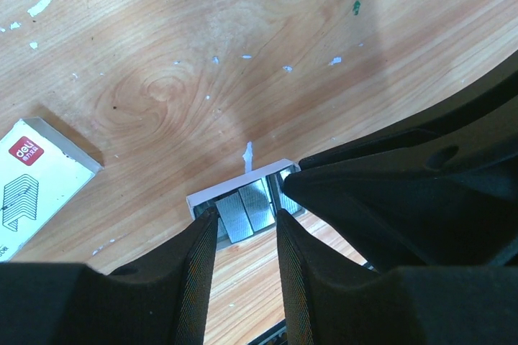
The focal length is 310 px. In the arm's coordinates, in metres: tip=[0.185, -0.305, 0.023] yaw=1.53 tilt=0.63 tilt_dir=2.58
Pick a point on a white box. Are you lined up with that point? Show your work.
White box: at (32, 172)
Where the gripper would land, going straight down: (243, 211)
Offset right in the image ≈ -0.083 m
Offset up in the image ≈ 0.030 m
Image right, in the arm's axes = (cos(yaw), sin(yaw)) = (cos(1.53), sin(1.53)) = (0.041, 0.999)
Image up, in the arm's axes = (-sin(yaw), cos(yaw)) = (-0.999, 0.041)
Move = offset right * image right + offset up * image up = -0.083 * (0.041, 0.999) + 0.030 * (-0.999, 0.041) = (-0.033, -0.082) m
New position = tip + move = (0.185, -0.305) + (-0.033, -0.082) = (0.152, -0.387) m
Distance to move = sqrt((-0.033)^2 + (-0.082)^2) = 0.088 m
Lined up (within 0.02 m)? 0.088 >= 0.02, so no
